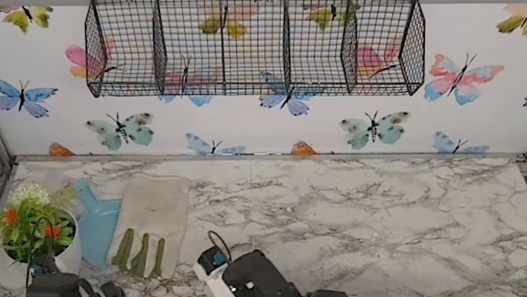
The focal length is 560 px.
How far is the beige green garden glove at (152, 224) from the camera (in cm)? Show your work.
Opposite edges: (121, 220), (183, 229)
Physical span: about 12.4 cm
Apparent span = sqrt((183 - 121)^2 + (229 - 220)^2) = 63 px
Depth = focal length * physical span / apparent span = 560 * 12.4 / 63 = 110.2 cm
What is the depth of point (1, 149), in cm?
121.8
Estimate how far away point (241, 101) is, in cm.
117.0
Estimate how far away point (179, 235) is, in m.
1.09
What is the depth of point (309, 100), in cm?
116.5
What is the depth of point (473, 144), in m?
1.25
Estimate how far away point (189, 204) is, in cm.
115.0
